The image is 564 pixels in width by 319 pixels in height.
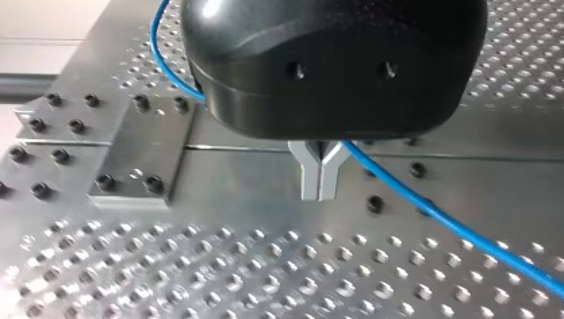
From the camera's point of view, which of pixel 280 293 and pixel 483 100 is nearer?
pixel 280 293

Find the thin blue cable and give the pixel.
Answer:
(437, 215)

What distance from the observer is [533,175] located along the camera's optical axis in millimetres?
270

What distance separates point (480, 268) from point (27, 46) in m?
1.849

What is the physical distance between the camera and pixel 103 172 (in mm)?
272

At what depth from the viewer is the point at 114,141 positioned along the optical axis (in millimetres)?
292

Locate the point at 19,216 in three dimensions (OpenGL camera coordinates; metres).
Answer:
(-0.161, -0.035, -0.254)

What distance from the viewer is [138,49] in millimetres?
381

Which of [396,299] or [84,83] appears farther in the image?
[84,83]

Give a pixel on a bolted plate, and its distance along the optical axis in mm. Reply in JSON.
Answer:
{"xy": [137, 149], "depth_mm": 287}

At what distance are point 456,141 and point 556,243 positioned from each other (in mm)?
92

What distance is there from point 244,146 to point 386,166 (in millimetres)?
100

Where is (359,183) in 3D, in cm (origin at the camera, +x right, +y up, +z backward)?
(5.1, -1.6, -26.8)

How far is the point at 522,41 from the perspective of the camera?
1.246 feet

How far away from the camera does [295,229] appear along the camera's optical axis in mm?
244

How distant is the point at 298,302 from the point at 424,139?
0.500ft

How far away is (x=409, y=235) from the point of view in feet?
0.786

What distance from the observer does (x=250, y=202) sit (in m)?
0.259

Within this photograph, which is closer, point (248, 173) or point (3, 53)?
point (248, 173)
